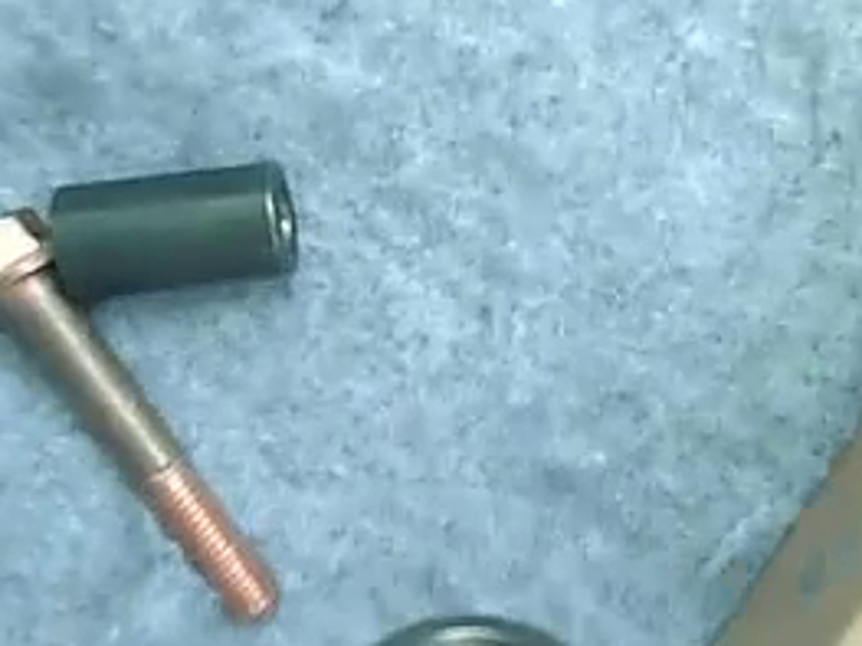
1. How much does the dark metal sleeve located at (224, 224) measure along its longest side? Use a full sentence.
The longest side of the dark metal sleeve located at (224, 224) is approximately 1.4 inches.
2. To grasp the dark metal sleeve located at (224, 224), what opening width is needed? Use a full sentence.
A grasp on the dark metal sleeve located at (224, 224) requires a jaw opening of about 0.7 inches.
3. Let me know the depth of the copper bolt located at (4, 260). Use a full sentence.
In this image, the depth of the copper bolt located at (4, 260) is roughly 8.8 inches.
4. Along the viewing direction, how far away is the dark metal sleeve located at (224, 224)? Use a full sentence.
The depth of the dark metal sleeve located at (224, 224) is 8.7 inches.
